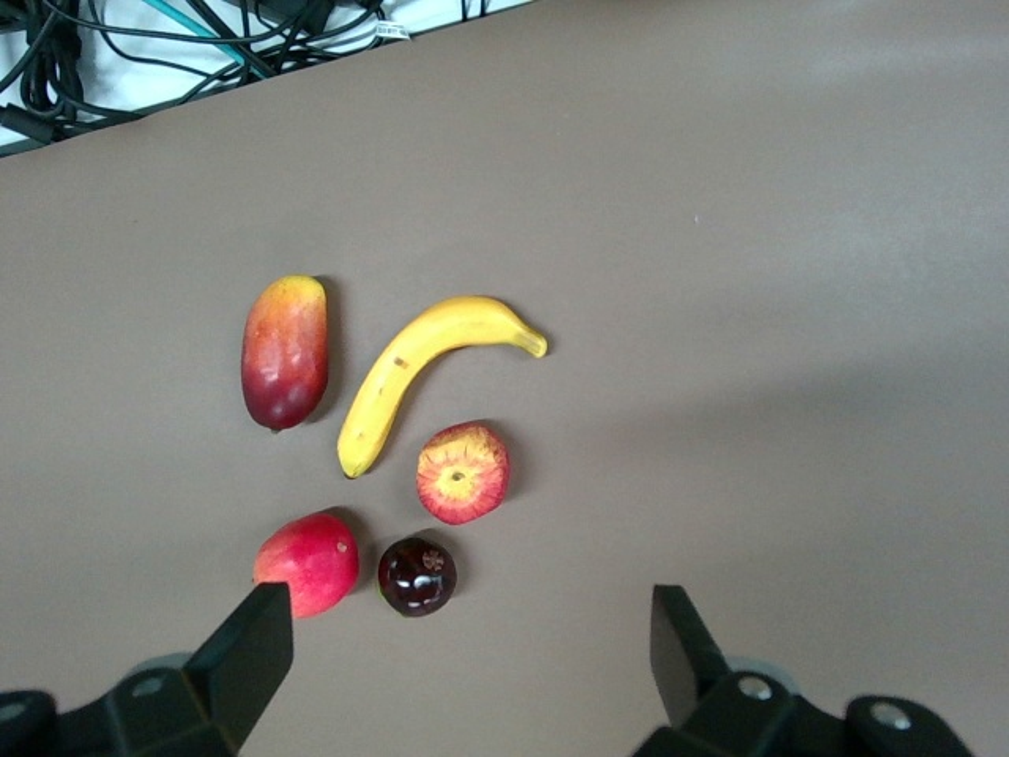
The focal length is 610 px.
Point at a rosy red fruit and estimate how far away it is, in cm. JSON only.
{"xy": [309, 555], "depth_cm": 45.6}
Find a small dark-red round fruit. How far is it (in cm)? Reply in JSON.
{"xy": [415, 566], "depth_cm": 45.9}
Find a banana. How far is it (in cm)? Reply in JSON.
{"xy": [461, 322], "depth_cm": 45.9}
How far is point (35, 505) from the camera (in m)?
0.545
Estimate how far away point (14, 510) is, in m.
0.547
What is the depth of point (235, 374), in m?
0.518
